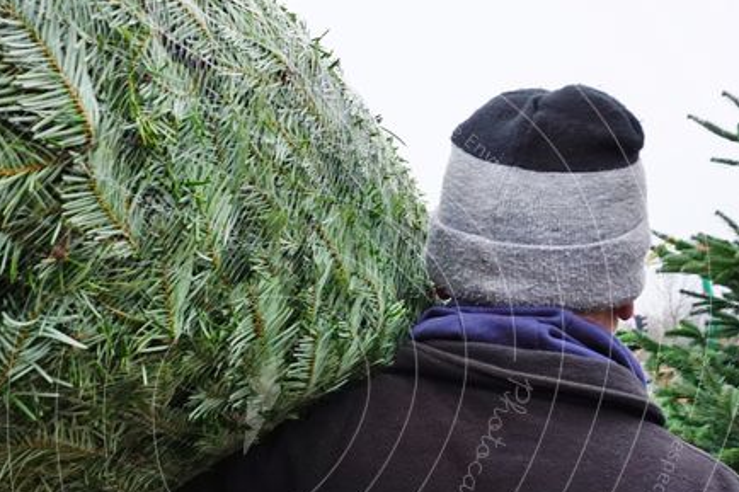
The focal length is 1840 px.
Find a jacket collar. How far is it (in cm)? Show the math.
Position in the image: (532, 370)
Edge pixels: (399, 349), (661, 411)
Size in the image = √((661 − 399)² + (411 − 349)²) = 269 px
Real size ≈ 27.0 cm
Depth = focal length × real size ÷ size in the image = 1840 × 27.0 ÷ 269 = 184.7 cm
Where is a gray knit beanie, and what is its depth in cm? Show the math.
Position in the image: (544, 203)
Edge pixels: (479, 303), (610, 97)
Size in the image = √((610 − 479)² + (303 − 97)²) = 244 px
Real size ≈ 25.2 cm
Depth = focal length × real size ÷ size in the image = 1840 × 25.2 ÷ 244 = 190.0 cm
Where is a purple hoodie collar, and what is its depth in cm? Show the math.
Position in the image: (527, 331)
Edge pixels: (421, 315), (637, 358)
Size in the image = √((637 − 421)² + (358 − 315)²) = 220 px
Real size ≈ 22.5 cm
Depth = focal length × real size ÷ size in the image = 1840 × 22.5 ÷ 220 = 188.2 cm
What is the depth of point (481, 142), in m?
1.93
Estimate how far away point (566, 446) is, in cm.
184.8
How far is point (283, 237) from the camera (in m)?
1.69
